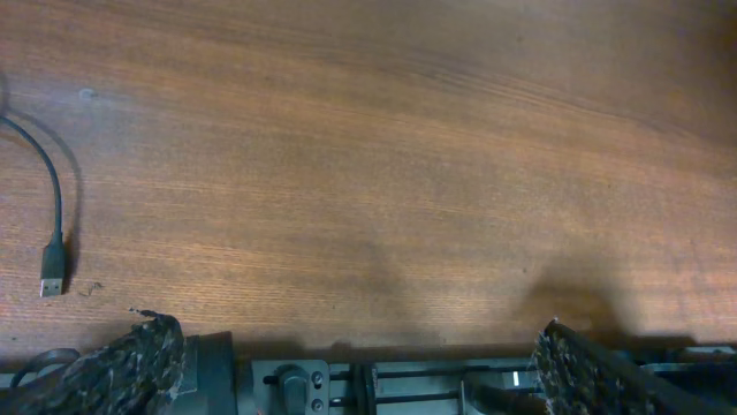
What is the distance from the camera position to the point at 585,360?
0.260 feet

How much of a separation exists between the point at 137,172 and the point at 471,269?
340 millimetres

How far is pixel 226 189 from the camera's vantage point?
0.349m

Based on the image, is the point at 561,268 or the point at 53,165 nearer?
the point at 53,165

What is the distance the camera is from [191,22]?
1.277 ft

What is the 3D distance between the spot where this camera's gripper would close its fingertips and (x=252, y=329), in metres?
0.257

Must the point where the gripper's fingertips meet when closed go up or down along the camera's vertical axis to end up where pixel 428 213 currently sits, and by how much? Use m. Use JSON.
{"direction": "up", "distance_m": 0.027}

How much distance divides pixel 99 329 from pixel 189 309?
0.211 ft

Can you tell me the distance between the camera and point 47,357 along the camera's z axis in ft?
0.854

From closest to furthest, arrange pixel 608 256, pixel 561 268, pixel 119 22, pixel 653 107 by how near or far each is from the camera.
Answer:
pixel 119 22 → pixel 561 268 → pixel 608 256 → pixel 653 107

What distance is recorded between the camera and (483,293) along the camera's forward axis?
1.319 feet

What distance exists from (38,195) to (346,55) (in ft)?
1.066

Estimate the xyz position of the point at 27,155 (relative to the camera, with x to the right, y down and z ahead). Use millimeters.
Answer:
(-283, -44, 306)

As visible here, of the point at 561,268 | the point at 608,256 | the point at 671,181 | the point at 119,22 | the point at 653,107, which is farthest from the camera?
the point at 653,107

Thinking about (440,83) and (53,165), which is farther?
(440,83)

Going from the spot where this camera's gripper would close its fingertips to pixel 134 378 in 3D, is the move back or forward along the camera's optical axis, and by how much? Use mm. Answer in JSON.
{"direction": "back", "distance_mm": 20}

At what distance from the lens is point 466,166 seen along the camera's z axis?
44.6 centimetres

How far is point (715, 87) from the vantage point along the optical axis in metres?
0.680

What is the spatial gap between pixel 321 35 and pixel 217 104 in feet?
0.501

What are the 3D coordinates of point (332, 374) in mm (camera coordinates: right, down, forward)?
(-32, 144, 325)

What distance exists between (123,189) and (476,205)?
354 mm

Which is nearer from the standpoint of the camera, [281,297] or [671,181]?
[281,297]

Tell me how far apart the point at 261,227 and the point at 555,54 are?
19.84 inches

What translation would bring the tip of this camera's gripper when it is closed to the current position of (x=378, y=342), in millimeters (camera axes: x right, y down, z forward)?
(9, 93, 256)

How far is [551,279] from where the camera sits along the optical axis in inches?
17.13

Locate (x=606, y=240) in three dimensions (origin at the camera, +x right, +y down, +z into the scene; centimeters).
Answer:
(30.7, 4.2, 48.1)

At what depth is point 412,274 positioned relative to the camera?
38.3 centimetres
